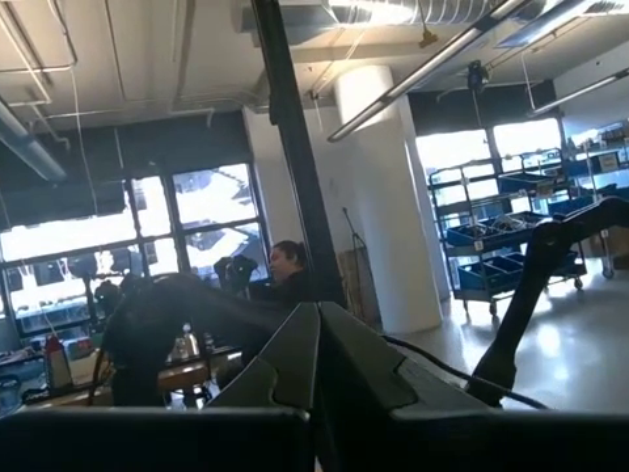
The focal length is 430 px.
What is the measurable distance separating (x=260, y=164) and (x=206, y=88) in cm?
97.5

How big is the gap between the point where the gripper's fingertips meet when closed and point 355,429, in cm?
4.0

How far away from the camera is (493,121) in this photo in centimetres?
541.5

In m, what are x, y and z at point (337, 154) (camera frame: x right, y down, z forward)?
(0.256, -0.944, 4.944)

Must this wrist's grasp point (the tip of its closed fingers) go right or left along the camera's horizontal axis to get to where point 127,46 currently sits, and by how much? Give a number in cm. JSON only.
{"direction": "left", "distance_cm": 153.4}

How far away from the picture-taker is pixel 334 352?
84 mm

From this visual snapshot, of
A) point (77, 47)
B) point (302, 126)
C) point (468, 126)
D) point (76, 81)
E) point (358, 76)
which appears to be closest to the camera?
point (302, 126)

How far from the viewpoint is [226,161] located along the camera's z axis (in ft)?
15.639

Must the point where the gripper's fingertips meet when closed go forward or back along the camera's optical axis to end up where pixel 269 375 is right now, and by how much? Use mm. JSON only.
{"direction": "back", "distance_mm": 43}

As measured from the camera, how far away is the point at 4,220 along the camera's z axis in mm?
3859

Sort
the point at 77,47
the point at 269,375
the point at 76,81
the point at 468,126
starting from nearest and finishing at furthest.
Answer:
the point at 269,375
the point at 77,47
the point at 76,81
the point at 468,126

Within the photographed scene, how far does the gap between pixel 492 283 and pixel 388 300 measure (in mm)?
1100

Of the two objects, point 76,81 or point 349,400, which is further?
point 76,81

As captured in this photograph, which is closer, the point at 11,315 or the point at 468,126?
the point at 11,315

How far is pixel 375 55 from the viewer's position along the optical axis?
4215mm

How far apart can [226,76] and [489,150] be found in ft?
10.599

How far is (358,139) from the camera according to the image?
4835 mm

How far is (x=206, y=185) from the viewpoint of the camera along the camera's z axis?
183.30 inches

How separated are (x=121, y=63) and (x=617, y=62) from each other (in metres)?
5.520

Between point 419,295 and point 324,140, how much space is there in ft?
6.691

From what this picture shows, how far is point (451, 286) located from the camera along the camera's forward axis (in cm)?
491.0

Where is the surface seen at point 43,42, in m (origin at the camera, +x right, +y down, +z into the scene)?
(-2.056, -1.471, 3.073)

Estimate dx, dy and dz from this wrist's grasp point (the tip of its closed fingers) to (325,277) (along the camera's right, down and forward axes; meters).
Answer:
(0.014, 0.043, 0.544)

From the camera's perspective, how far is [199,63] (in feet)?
12.671

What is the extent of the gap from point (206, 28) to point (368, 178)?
2.287 m

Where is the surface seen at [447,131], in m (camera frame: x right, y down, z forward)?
(1.603, -1.263, 5.279)

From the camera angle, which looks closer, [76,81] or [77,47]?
[77,47]
